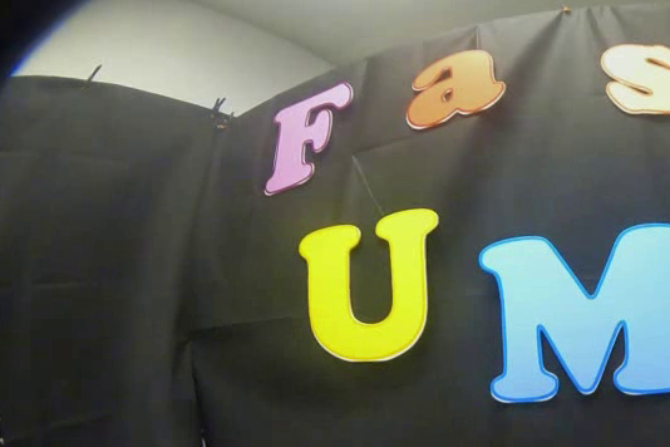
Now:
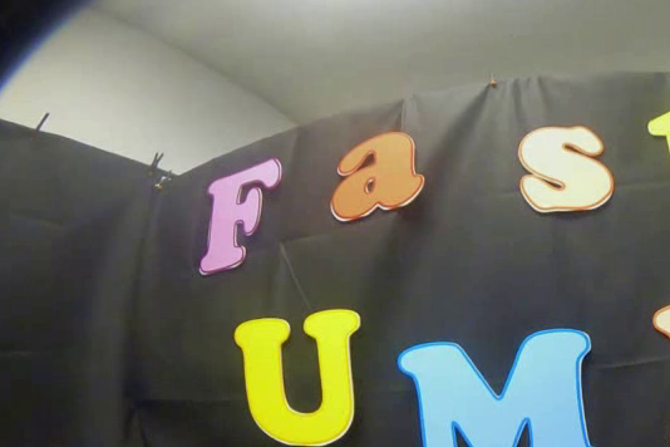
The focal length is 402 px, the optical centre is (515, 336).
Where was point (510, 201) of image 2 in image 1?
[596, 104]
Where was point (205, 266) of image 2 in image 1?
[270, 187]
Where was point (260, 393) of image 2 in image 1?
[323, 305]
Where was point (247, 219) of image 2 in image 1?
[317, 138]
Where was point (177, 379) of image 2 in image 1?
[232, 302]
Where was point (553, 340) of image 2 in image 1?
[652, 235]
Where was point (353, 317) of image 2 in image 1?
[430, 216]
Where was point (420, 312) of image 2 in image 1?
[504, 209]
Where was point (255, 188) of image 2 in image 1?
[325, 110]
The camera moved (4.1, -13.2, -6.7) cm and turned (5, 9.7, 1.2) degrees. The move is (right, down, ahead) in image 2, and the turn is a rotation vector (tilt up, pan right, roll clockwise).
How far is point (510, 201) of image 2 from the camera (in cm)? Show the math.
Same point in image 1: (596, 104)
Lens distortion: too large to triangulate
Estimated depth: about 73.7 cm
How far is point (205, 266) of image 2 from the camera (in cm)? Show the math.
Same point in image 1: (270, 187)
Lens distortion: too large to triangulate
Estimated depth: about 74.9 cm
